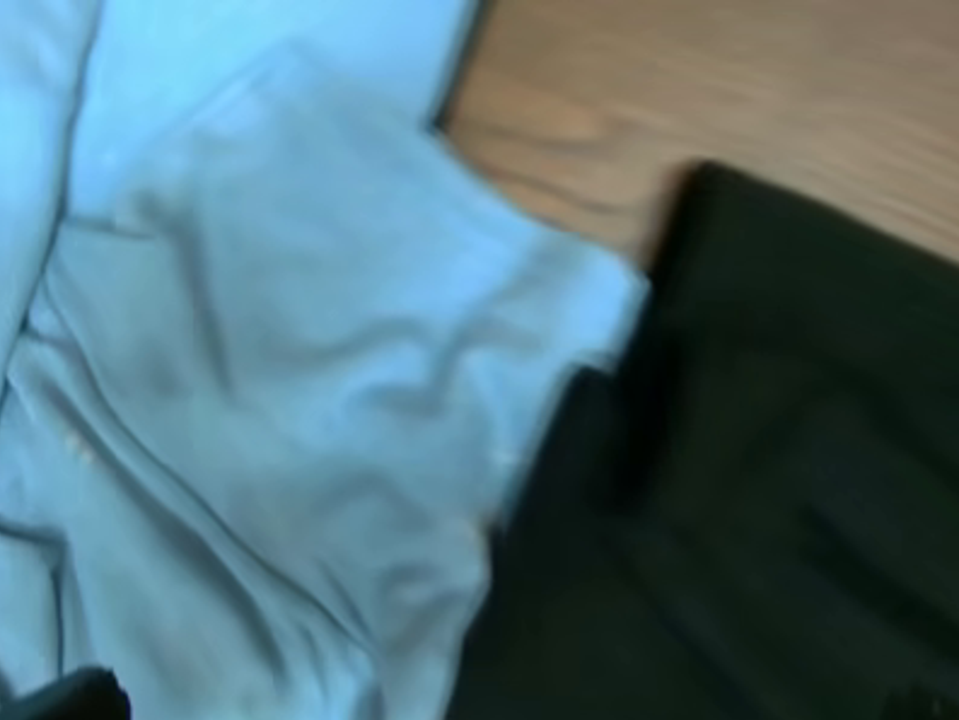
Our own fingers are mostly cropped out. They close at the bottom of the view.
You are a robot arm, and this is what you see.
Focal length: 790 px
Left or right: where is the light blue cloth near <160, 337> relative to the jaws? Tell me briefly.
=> Should be left.
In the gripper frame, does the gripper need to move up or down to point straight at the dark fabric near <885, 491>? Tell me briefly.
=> Go down.
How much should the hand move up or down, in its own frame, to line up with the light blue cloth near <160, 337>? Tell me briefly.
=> Jog 0.2 inches up.
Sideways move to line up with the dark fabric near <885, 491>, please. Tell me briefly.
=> 4.6 inches right, roughly.
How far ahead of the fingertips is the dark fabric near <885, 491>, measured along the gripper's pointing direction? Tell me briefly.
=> 5.5 inches.
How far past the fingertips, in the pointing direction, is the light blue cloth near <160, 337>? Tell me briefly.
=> It's 5.0 inches.
